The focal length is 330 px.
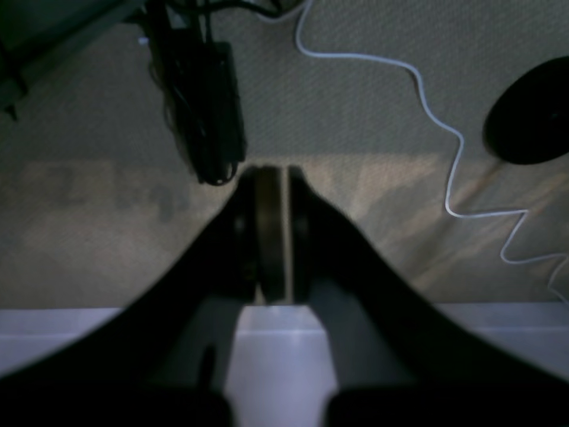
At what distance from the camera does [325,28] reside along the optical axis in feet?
1.81

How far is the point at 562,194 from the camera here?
0.84 m

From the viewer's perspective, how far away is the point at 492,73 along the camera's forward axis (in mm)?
619

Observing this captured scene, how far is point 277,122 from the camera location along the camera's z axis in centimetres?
66.6

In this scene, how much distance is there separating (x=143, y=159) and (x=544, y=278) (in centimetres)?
129.3

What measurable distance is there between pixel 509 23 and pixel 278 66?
40.5 centimetres

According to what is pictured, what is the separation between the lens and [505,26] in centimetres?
56.3

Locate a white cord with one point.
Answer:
(460, 148)

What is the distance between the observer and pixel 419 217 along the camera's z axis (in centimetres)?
86.7

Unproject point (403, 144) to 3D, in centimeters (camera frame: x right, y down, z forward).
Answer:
(26.1, -15.2, 71.5)

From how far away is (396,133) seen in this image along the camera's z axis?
0.70 m

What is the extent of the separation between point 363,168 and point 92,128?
584 mm

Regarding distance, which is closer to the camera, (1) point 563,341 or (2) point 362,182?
(2) point 362,182

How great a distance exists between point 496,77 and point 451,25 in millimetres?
150

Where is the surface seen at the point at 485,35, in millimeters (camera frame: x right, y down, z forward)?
(355, -313, 572)

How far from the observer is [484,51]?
591mm

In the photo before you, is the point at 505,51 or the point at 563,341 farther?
the point at 563,341
